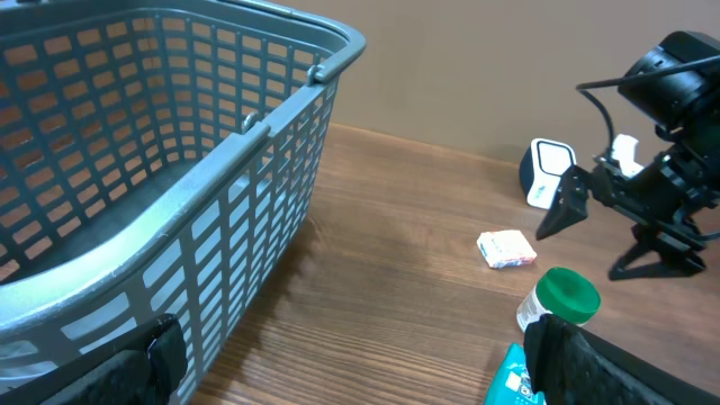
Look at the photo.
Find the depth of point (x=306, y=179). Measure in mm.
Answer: about 414 mm
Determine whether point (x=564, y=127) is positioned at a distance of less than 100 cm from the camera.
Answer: yes
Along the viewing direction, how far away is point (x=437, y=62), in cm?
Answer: about 70.2 cm
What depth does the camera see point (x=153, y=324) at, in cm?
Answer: about 8.4 cm
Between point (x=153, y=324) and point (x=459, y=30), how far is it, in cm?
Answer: about 70.8 cm
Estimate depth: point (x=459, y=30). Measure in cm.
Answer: about 66.2 cm
